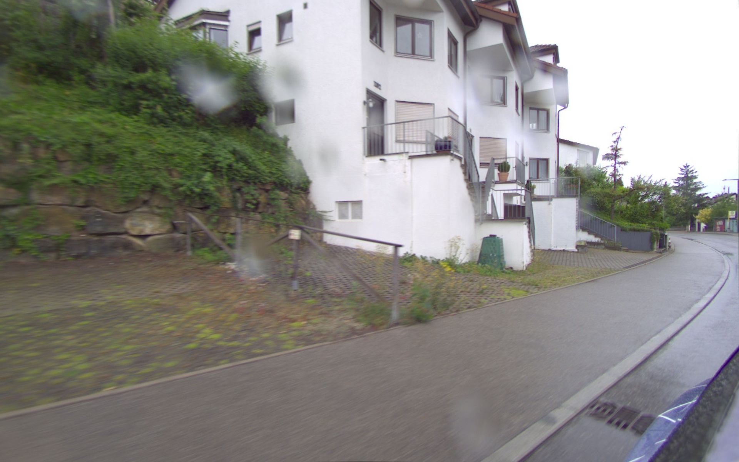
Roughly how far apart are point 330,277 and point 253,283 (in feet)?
5.18

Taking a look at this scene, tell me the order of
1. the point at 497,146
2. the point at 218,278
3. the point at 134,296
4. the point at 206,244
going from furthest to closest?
1. the point at 497,146
2. the point at 206,244
3. the point at 218,278
4. the point at 134,296

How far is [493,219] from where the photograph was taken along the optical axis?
41.0 ft

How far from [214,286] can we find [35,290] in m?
2.39

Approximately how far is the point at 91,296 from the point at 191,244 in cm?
352

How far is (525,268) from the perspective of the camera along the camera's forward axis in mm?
12132

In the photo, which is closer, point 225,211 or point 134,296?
point 134,296

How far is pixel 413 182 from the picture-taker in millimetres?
10656

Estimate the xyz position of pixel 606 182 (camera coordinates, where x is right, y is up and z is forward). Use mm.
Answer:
(16465, 2901, 26018)

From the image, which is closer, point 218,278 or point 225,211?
point 218,278

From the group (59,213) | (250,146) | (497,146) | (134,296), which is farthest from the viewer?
(497,146)

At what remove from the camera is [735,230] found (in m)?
58.9

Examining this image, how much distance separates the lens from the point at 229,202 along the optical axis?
9.89m

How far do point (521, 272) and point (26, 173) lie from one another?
1201cm

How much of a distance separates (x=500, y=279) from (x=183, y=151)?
8097 millimetres

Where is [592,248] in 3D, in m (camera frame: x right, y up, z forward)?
(11.92, -1.10, 20.01)

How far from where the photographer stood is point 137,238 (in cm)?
845

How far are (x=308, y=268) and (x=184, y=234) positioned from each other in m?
3.26

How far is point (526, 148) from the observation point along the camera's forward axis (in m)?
21.5

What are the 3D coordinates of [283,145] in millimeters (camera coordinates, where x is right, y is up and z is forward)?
(-2656, 2571, 12590)

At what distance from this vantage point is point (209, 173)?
30.1ft

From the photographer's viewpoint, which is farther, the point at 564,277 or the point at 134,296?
the point at 564,277

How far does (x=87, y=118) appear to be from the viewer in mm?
8475
